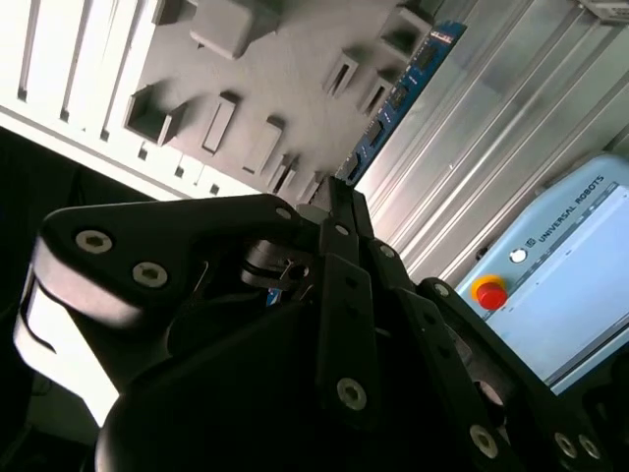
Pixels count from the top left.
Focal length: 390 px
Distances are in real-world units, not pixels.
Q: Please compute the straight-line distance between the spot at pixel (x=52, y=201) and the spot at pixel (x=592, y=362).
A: 148.8 cm
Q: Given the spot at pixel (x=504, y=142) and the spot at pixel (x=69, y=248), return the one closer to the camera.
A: The spot at pixel (x=69, y=248)
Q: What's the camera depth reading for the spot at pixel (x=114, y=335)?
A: 7.2 cm
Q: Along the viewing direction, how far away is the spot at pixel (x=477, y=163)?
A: 38.7 cm
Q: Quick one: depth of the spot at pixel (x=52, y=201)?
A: 128.8 cm
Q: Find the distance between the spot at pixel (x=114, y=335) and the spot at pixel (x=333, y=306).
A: 4.4 cm
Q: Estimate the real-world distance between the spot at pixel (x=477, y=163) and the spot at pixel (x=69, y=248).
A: 38.6 cm
